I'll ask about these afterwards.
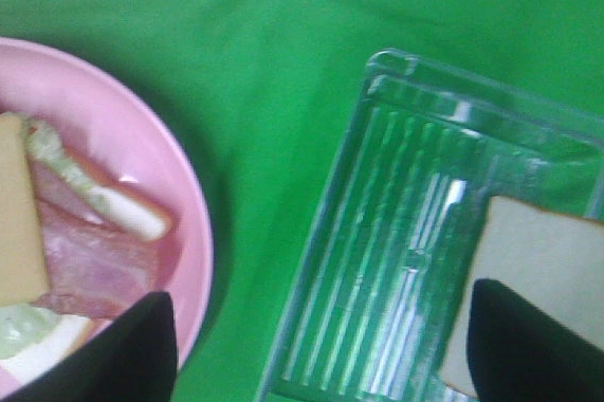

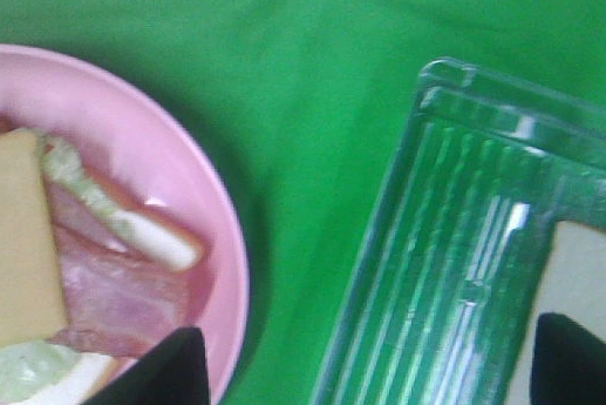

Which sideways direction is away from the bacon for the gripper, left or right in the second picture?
right
